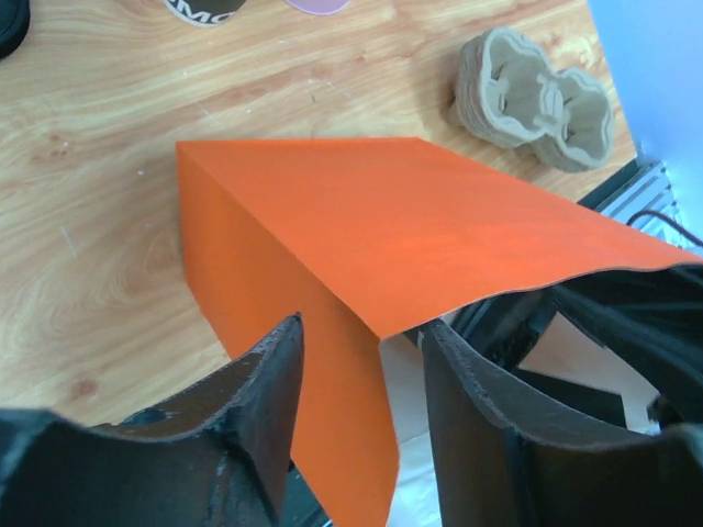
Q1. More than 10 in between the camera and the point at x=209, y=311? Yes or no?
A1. Yes

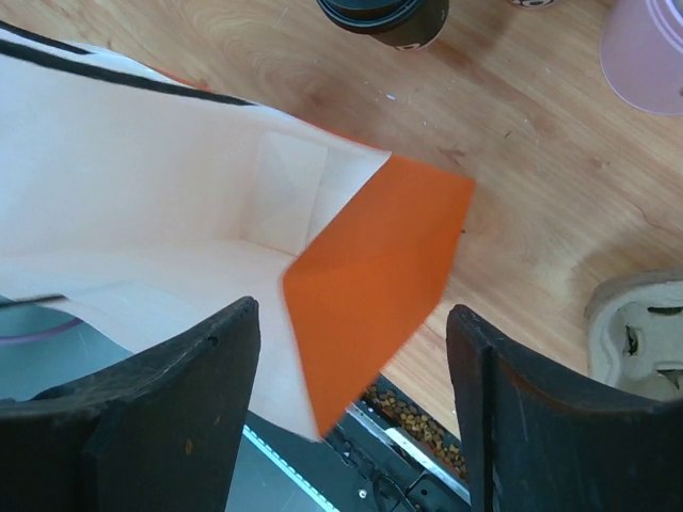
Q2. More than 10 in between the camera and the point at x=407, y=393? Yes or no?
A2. Yes

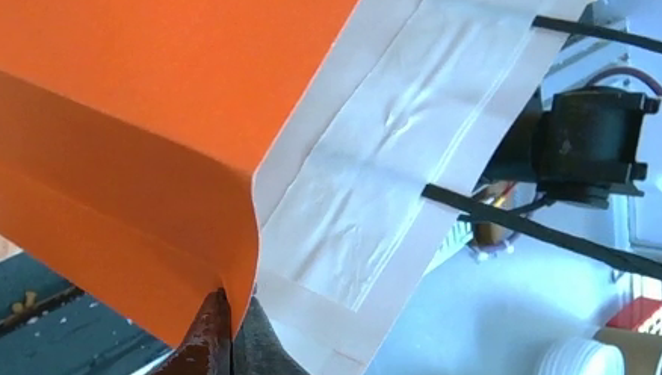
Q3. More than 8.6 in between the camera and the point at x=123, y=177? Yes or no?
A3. No

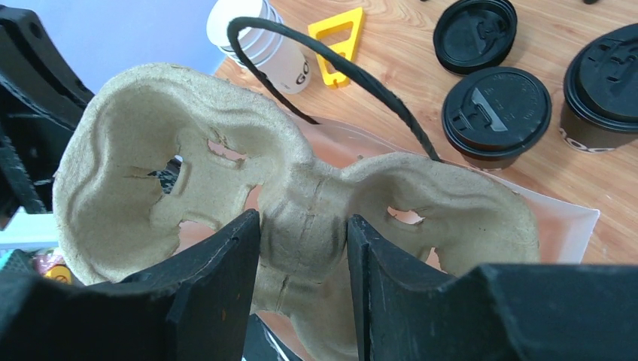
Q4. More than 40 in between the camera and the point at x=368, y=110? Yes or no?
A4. No

